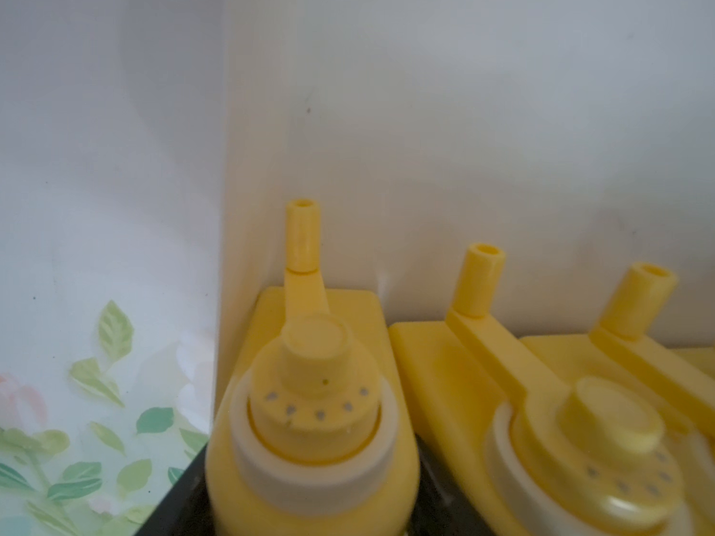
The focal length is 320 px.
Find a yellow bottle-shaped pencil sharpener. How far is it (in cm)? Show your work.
Position in the image: (553, 451)
Edge pixels: (476, 507), (607, 378)
Apparent span = √((607 − 476)² + (507 − 378)²) = 184 px
Physical span ≈ 3.6 cm
Depth = focal length × physical span / apparent span = 320 × 3.6 / 184 = 6.3 cm
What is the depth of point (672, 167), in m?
0.104
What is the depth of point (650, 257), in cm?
11.7
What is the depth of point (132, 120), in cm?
10.7
